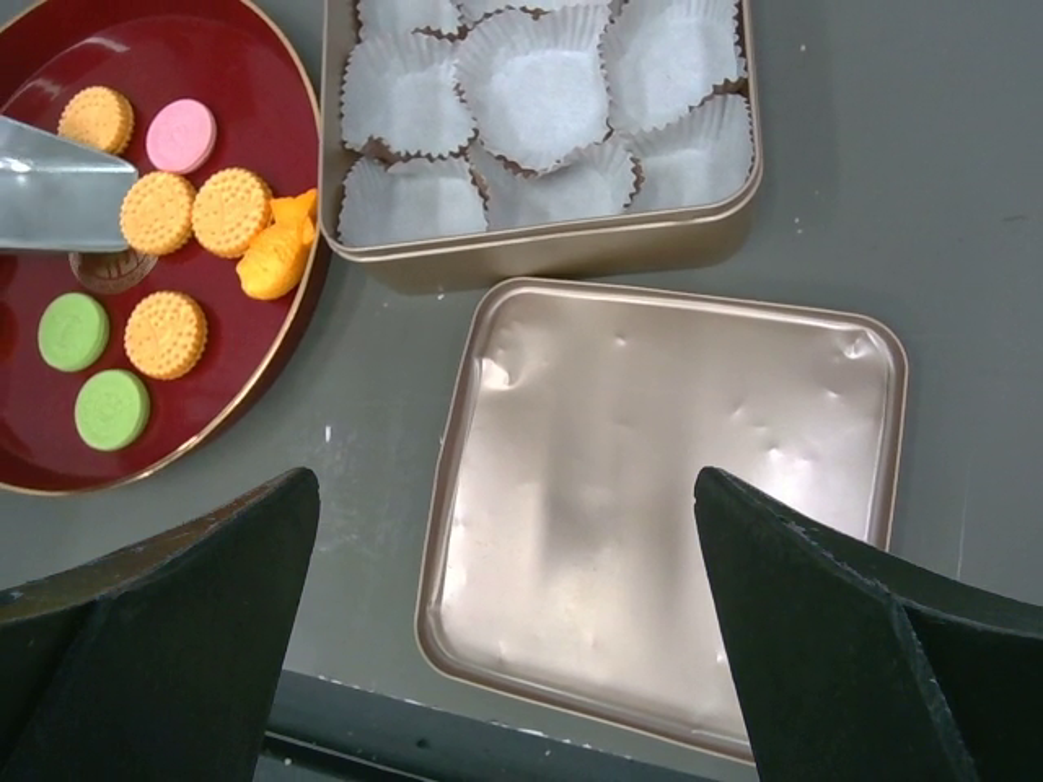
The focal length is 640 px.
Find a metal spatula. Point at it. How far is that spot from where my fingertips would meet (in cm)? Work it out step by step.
Where the fingertips would meet: at (505, 483), depth ≈ 14.9 cm
Metal spatula: at (62, 188), depth ≈ 36.2 cm
Forward = object depth − fingertip depth = 36.2 − 14.9 = 21.3 cm
Right of the fingertips ≈ -26.0 cm
Down from the fingertips ≈ -14.0 cm
Total distance = √(forward² + right² + down²) = √(21.3² + (-26.0)² + (-14.0)²) = 36.4 cm
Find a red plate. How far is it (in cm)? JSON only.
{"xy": [215, 52], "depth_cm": 36.9}
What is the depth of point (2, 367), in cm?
37.7
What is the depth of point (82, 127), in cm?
37.4
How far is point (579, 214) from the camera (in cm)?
29.7
